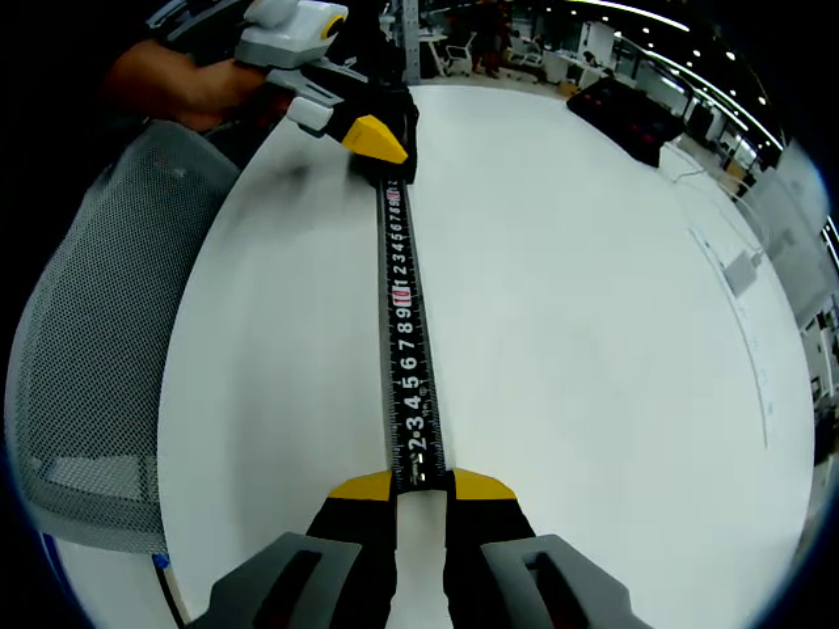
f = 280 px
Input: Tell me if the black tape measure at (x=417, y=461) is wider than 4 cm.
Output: No
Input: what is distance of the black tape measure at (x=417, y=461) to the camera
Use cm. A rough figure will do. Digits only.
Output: 11
